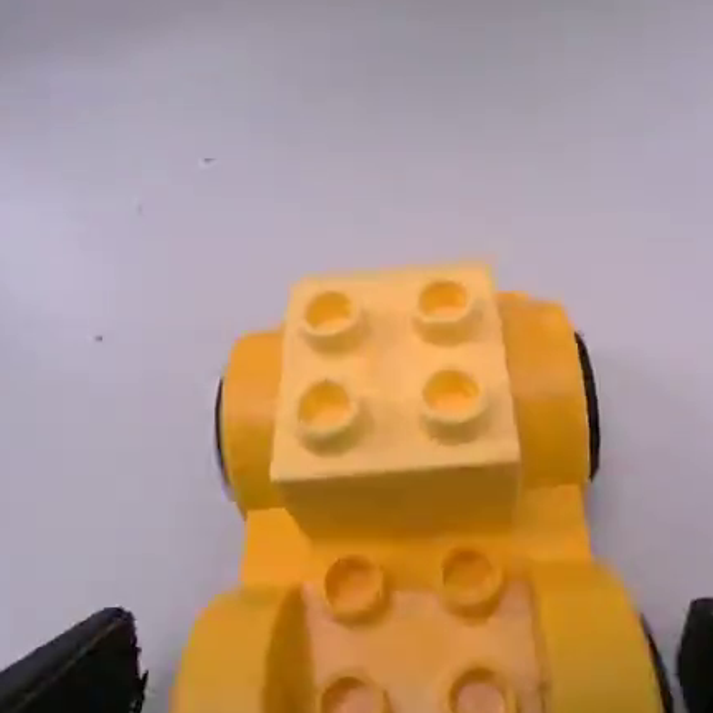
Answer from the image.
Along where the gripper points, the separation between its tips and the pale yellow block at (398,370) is 0.011 m.
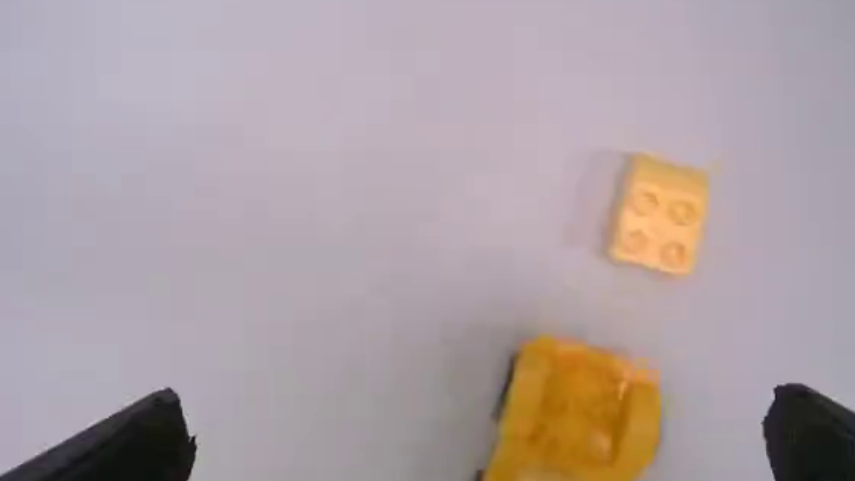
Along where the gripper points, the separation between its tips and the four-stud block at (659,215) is 0.128 m.
